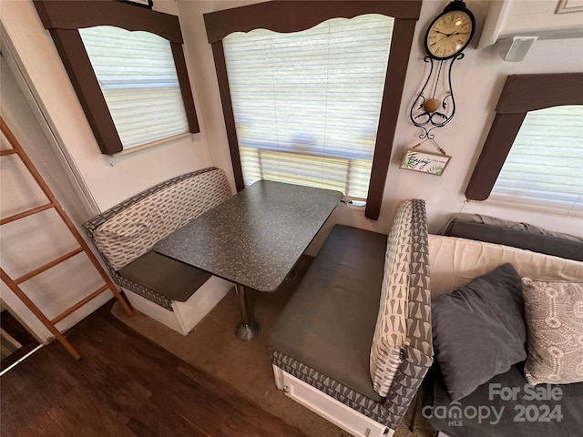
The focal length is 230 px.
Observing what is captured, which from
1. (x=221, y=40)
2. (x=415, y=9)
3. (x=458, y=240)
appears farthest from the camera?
(x=221, y=40)

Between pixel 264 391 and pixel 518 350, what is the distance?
1.29 m

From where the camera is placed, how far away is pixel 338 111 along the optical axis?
62.3 inches

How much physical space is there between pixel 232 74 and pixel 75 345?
2.29m

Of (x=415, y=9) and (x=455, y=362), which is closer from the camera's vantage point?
(x=455, y=362)

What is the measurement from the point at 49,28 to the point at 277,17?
119 cm

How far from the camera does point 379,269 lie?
60.1 inches

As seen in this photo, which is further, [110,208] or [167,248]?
[110,208]

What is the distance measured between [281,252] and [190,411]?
1042mm

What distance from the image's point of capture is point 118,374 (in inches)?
56.9

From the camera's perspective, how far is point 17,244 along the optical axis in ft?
4.66

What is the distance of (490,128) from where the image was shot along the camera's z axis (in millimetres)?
1295

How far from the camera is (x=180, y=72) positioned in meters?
1.83

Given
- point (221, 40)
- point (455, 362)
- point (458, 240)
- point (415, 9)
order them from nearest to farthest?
point (455, 362) → point (415, 9) → point (458, 240) → point (221, 40)

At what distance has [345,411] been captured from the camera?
3.60 ft

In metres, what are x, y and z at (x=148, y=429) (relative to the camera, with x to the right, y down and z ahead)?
(-0.76, 1.12, 1.22)

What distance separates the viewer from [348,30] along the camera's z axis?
135 cm

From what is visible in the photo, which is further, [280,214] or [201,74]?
[201,74]

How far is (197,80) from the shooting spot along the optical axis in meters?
1.97

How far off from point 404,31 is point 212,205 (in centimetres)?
187

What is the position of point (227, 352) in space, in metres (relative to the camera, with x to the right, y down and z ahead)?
(-0.44, 0.91, 1.55)

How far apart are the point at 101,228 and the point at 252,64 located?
1.53m

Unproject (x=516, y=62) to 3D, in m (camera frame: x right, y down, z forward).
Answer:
(1.11, -0.77, 1.13)
